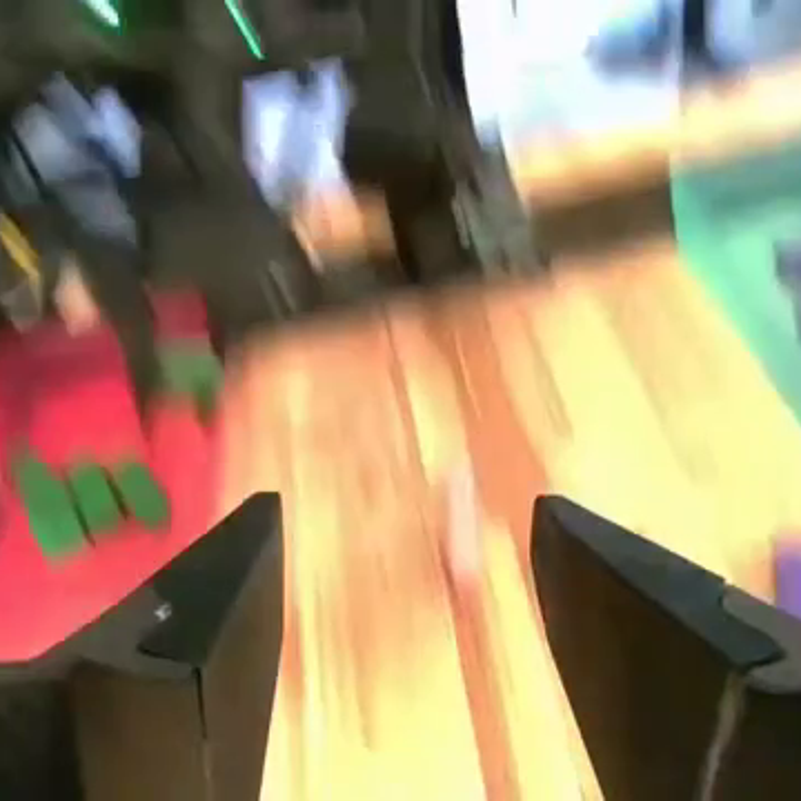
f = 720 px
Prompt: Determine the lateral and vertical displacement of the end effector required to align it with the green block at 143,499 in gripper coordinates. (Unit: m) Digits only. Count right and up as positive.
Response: (-0.164, -0.184)

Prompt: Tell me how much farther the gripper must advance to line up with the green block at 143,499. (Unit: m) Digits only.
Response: 0.349

